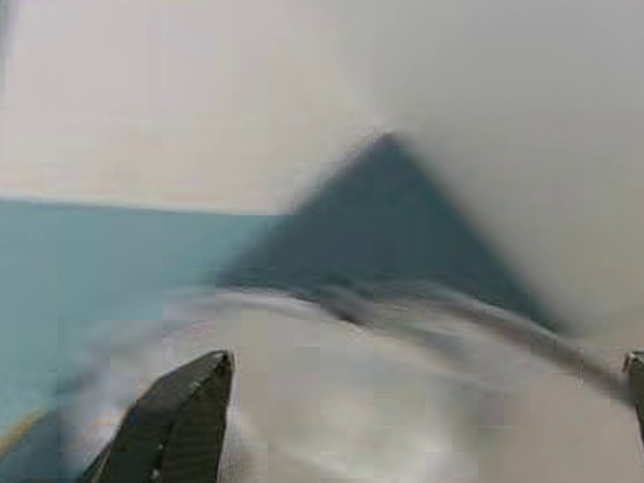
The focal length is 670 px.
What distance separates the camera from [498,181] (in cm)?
87.2

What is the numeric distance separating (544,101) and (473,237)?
20.8 centimetres

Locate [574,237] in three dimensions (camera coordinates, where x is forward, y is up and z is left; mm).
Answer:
(840, 5, -326)

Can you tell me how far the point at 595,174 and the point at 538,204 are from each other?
3.35 inches

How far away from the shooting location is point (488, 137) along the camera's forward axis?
33.46 inches

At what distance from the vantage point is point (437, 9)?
819 mm

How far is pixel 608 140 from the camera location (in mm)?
772

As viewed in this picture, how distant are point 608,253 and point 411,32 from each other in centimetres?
37.5

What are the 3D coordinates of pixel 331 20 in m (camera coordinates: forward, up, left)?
(0.903, 0.291, -0.014)

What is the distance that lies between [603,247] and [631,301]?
83 millimetres

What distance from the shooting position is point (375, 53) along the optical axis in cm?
89.0

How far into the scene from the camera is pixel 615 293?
840mm

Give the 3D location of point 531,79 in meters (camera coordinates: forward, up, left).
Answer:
(0.793, 0.193, -0.251)

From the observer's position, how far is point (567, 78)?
77.4 cm

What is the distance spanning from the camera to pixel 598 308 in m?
0.868

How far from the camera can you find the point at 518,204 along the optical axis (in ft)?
2.851
